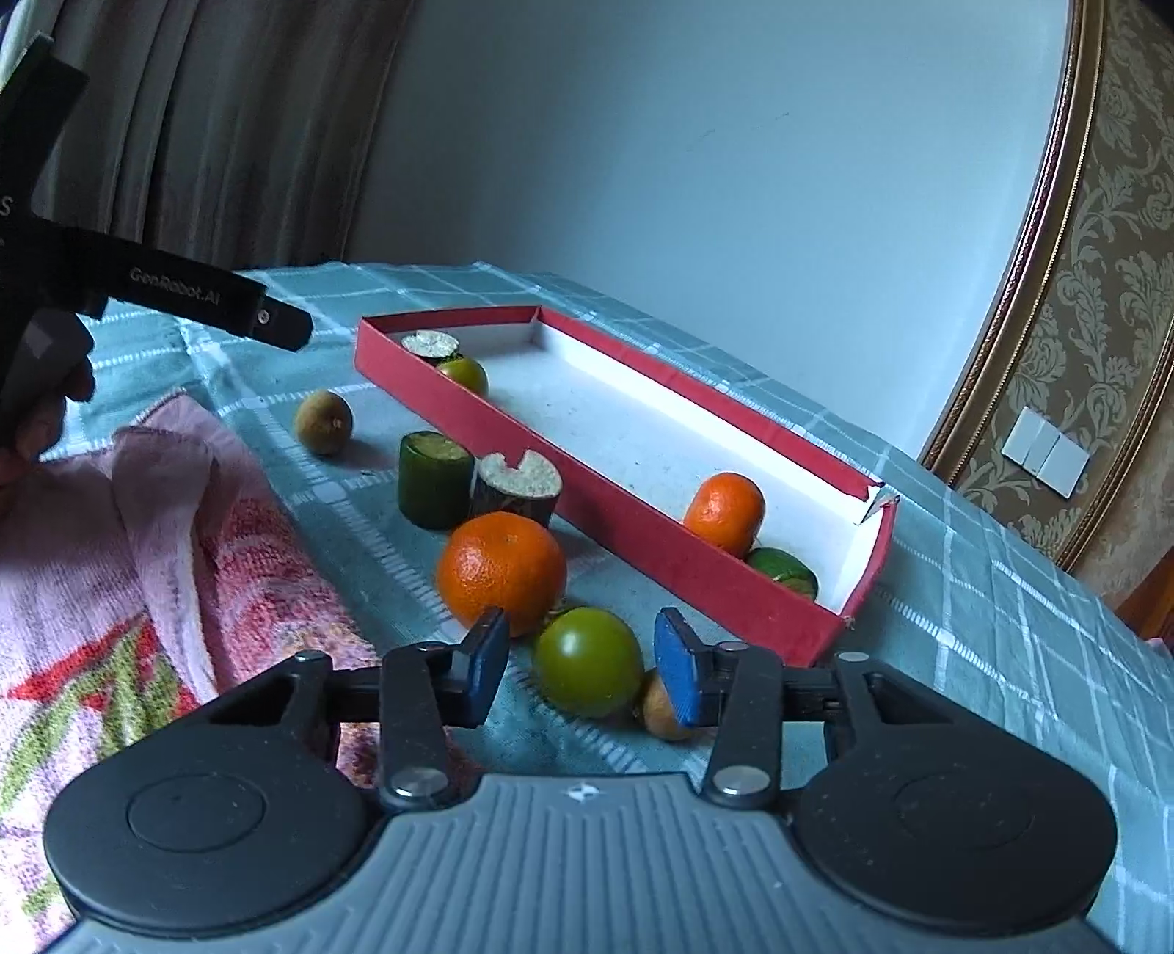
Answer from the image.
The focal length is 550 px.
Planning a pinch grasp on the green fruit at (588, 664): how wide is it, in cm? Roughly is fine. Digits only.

3

